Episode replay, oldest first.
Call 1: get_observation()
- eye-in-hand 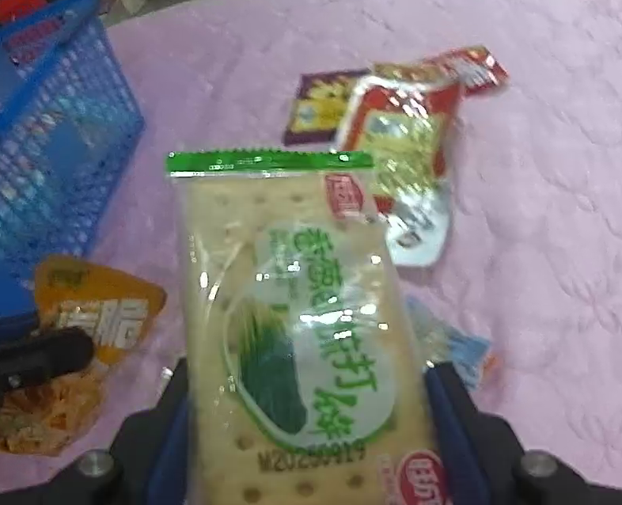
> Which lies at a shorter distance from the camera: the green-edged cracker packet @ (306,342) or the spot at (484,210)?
The green-edged cracker packet @ (306,342).
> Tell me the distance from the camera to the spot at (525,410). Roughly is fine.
Approximately 0.19 m.
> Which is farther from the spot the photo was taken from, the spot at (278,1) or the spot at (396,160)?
The spot at (278,1).
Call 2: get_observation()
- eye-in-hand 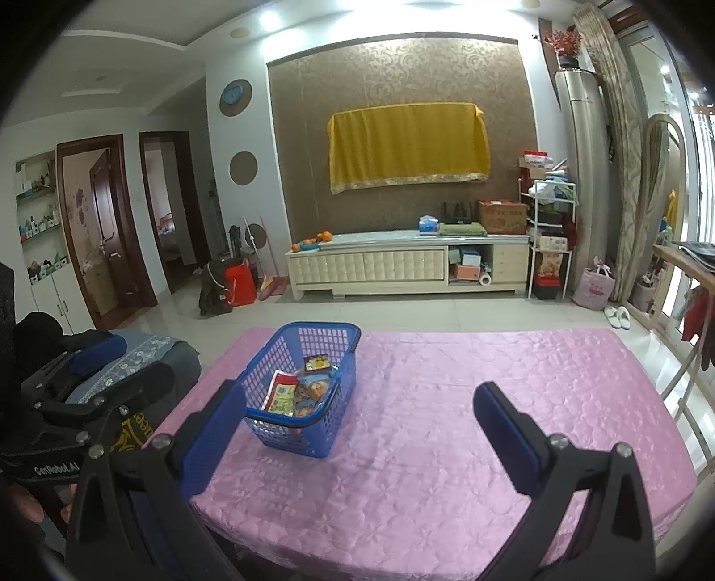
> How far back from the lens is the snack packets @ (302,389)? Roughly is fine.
Approximately 0.45 m.
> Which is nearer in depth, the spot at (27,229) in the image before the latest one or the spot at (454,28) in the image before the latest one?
The spot at (27,229) in the image before the latest one.
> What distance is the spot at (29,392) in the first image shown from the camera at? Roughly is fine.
Approximately 0.15 m.
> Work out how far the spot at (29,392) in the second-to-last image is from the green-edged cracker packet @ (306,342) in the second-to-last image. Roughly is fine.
Approximately 0.12 m.
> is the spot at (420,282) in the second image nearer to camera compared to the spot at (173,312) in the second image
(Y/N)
Y.
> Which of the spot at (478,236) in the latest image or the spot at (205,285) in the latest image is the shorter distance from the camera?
The spot at (478,236) in the latest image.
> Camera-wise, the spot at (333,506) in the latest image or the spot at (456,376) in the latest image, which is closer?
The spot at (333,506) in the latest image.
